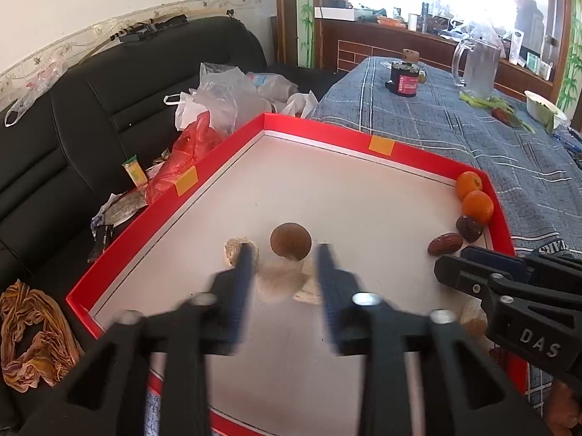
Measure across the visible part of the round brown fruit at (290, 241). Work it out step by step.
Actual size ≈ 2.2 cm
Edges: (285, 257), (296, 223)
Size in the image = √((296 − 285)² + (257 − 223)²) = 36 px
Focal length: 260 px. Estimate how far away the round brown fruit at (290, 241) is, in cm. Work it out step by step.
Depth = focal length × actual size / size in the image = 260 × 2.2 / 36 = 15.9 cm
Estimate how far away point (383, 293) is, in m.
0.143
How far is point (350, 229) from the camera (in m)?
0.185
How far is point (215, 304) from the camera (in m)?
0.071
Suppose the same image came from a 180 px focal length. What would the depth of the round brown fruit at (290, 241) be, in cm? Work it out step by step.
Depth = focal length × actual size / size in the image = 180 × 2.2 / 36 = 11.0 cm
